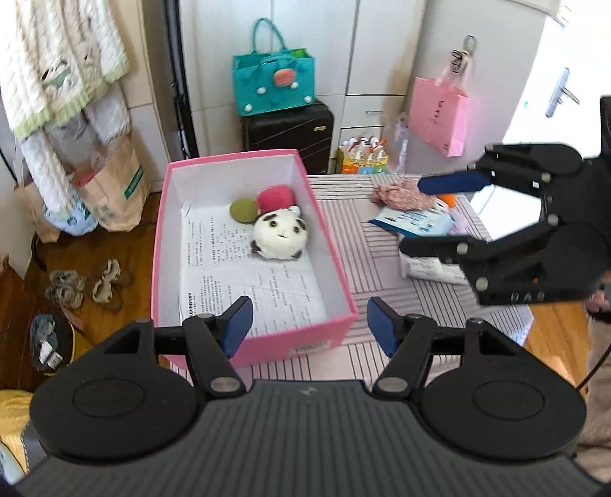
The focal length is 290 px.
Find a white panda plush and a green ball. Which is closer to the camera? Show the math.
White panda plush: at (279, 237), depth ~ 37.2 cm
Green ball: at (243, 210), depth ~ 45.0 cm
Compare the depths: 37.2 < 45.0
Closer to the camera: white panda plush
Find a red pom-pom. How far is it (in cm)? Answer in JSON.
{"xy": [275, 197], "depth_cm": 46.0}
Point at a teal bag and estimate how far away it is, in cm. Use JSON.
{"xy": [274, 82], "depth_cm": 88.4}
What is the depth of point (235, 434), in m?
0.043
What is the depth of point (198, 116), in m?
1.056
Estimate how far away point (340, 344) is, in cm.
33.3
